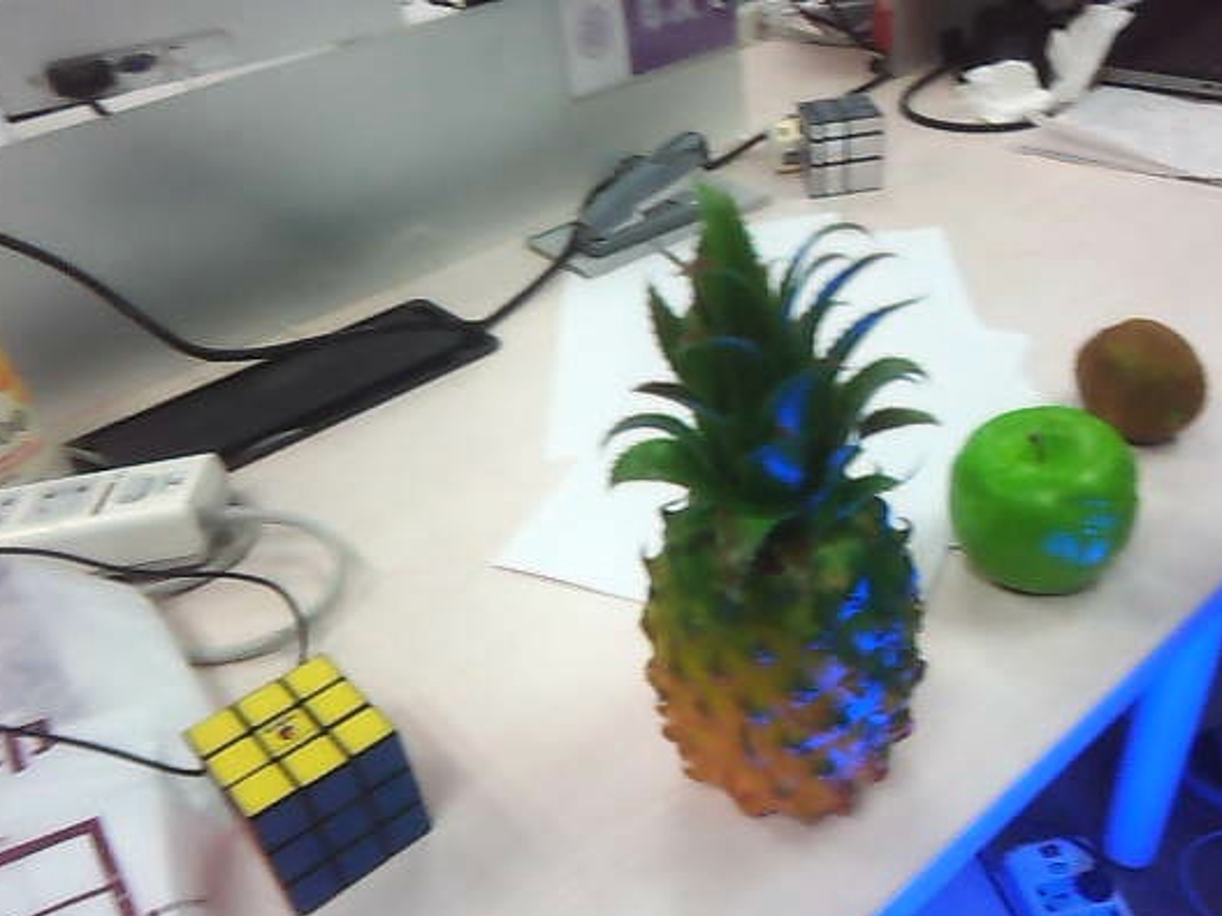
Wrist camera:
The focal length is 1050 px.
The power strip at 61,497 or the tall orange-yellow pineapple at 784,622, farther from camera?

The power strip.

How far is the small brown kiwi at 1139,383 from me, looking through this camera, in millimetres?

530 mm.

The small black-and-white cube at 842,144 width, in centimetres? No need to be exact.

7 cm.

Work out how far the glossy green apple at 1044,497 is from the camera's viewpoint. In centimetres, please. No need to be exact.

44 cm.

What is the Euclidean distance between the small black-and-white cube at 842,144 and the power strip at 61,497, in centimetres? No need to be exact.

61 cm.

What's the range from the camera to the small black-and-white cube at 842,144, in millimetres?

830 mm.

